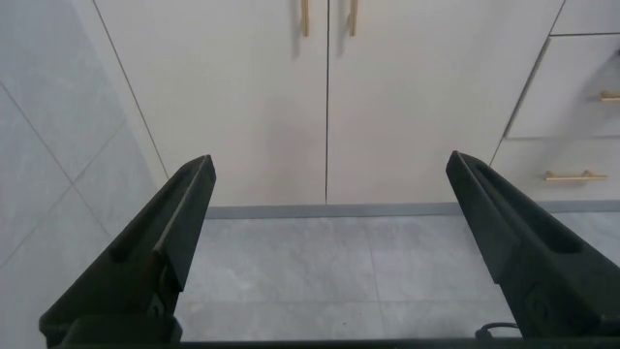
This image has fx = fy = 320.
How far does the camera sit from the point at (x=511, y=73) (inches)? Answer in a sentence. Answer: From where the picture was taken, the point at (x=511, y=73) is about 24.5 in away.
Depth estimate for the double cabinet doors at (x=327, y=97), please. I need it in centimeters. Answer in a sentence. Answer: Along the camera's viewing axis, the double cabinet doors at (x=327, y=97) is 65.5 cm out.
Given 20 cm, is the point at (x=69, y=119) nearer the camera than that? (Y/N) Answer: N
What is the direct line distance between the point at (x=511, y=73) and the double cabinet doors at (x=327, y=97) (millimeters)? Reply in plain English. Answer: Straight-line distance, the point at (x=511, y=73) to the double cabinet doors at (x=327, y=97): 370 mm.
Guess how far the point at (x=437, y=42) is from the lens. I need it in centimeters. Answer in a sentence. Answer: The z-distance from the camera to the point at (x=437, y=42) is 57.9 cm.
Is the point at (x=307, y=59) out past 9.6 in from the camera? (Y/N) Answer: Y
